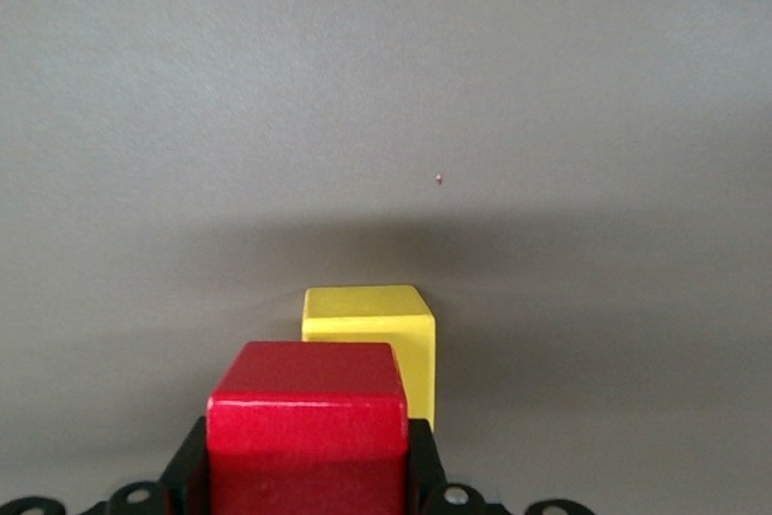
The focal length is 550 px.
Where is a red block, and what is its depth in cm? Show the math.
Pixel: (305, 416)
Endpoints: (209, 457), (404, 457)
Size in pixels = 404 − 209 = 195 px
True size ≈ 5.0 cm
Distance = focal length × true size ÷ size in pixels = 550 × 5.0 ÷ 195 = 14.1 cm
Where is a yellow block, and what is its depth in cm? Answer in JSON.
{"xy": [393, 315], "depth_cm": 20.4}
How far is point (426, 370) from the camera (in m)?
0.205
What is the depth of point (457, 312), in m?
0.248
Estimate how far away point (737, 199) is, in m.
0.246
